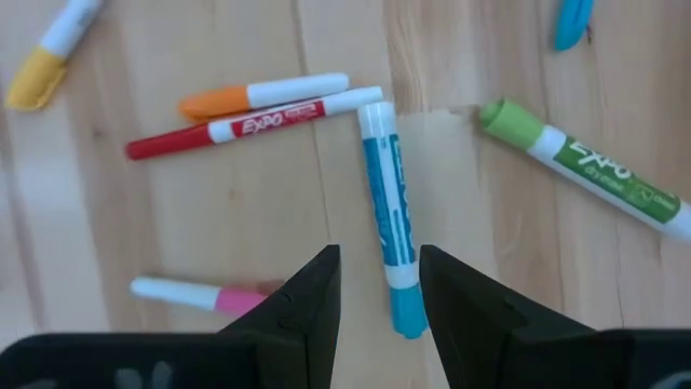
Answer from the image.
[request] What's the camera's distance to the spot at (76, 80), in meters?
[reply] 0.188 m
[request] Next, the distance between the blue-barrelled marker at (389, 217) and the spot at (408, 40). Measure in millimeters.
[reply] 92 mm
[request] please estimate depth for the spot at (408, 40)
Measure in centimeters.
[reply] 18.0 cm
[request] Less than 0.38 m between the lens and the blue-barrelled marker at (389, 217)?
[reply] Yes
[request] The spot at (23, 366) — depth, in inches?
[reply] 1.4 in
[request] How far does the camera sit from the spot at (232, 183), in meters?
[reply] 0.190 m
